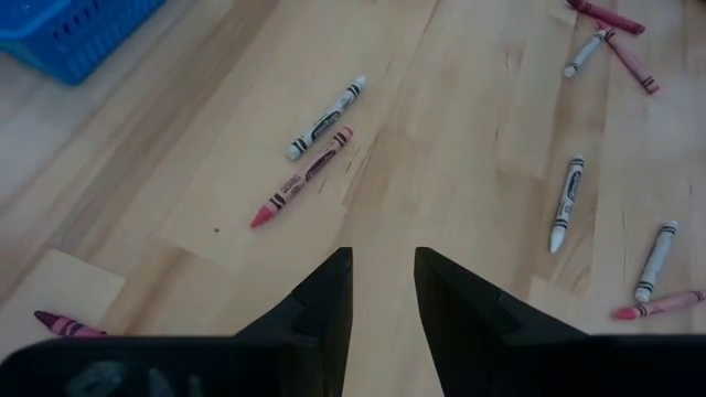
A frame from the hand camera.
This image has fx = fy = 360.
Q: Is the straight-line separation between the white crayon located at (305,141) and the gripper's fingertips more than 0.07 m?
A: Yes.
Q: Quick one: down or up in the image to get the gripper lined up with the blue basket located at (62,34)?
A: Up.
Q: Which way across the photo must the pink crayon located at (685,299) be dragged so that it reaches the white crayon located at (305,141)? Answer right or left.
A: Left.
